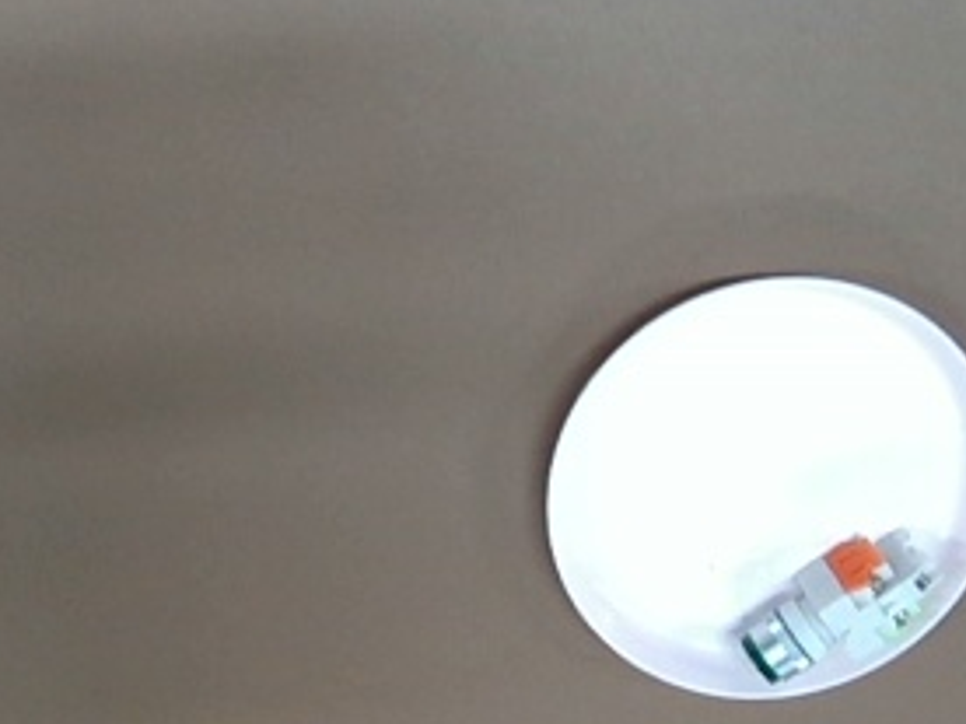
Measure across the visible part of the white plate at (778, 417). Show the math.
Physical span ≈ 18.6 cm
Opposite edges: (615, 649), (936, 328)
Span in pixels = √((936 − 615)² + (649 − 328)²) = 454 px
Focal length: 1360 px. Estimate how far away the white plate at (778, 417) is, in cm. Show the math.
Depth = focal length × physical span / span in pixels = 1360 × 18.6 / 454 = 55.7 cm
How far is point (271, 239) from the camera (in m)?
0.541
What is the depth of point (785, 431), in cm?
55.8
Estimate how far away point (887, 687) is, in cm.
60.4
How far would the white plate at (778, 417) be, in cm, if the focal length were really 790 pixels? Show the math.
Depth = focal length × physical span / span in pixels = 790 × 18.6 / 454 = 32.4 cm
